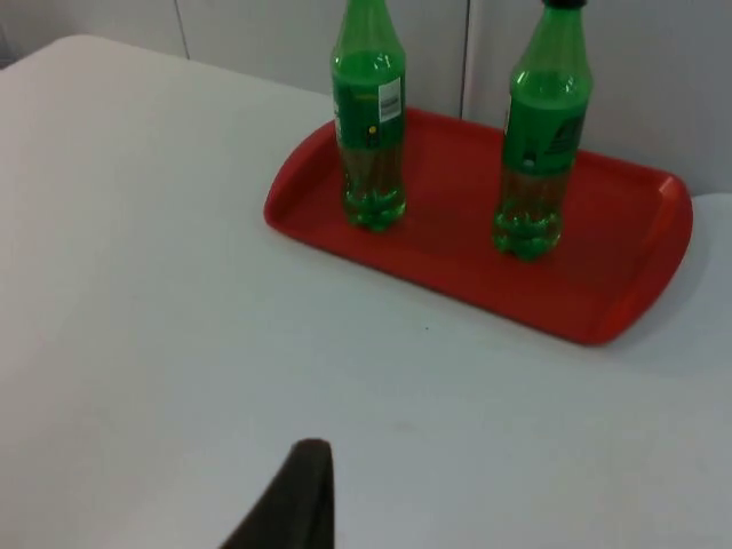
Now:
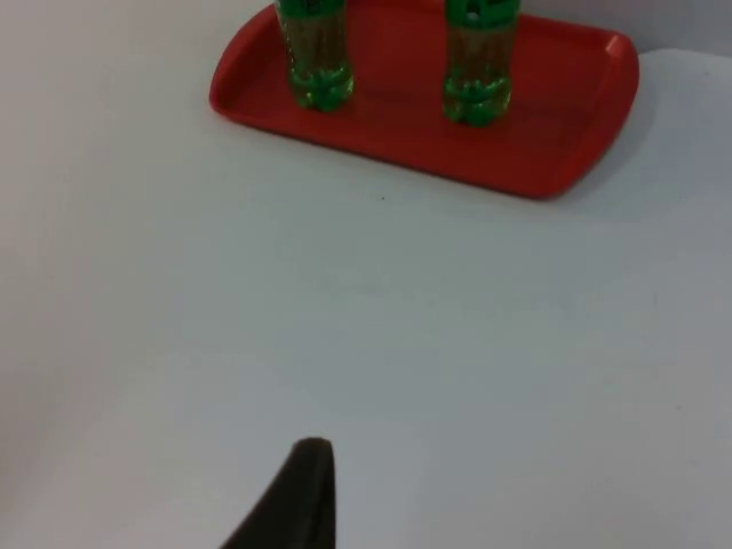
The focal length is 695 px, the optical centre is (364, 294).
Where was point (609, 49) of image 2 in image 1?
[662, 191]
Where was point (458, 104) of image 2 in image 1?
[506, 236]
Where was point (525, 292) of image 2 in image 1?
[568, 447]
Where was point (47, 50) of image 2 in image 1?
[113, 148]
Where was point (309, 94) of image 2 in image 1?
[360, 216]
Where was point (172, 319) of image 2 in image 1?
[205, 443]
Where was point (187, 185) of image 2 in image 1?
[233, 298]
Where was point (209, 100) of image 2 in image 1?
[264, 213]
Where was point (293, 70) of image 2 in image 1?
[347, 192]
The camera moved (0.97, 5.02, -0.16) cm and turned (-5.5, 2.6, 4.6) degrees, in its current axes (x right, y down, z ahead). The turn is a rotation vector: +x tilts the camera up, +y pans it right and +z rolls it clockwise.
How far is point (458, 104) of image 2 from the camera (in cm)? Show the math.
In image 1: (506, 236)
Lens distortion: small
With the camera's turn undone = (506, 236) rotated by (5.5, -2.6, -4.6) degrees = (467, 159)
Disparity in y = 159 - 104 = 55 px
Pixels from centre = 159 - 294 = -135 px
Depth = (focal length * move down - pixels from centre * move ahead) / disparity = (695 * 5.02 - (-135) * (-0.16)) / 55 = (3488.9 - 21.6) / 55 = 3467.3 / 55 = 63.0 cm
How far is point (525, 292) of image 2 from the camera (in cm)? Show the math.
In image 1: (568, 447)
Lens distortion: small
With the camera's turn undone = (568, 447) rotated by (5.5, -2.6, -4.6) degrees = (540, 362)
Disparity in y = 362 - 292 = 70 px
Pixels from centre = 362 - 294 = 68 px
Depth = (focal length * move down - pixels from centre * move ahead) / disparity = (695 * 5.02 - 68 * (-0.16)) / 70 = (3488.9 - (-10.88)) / 70 = 3499.78 / 70 = 50.0 cm
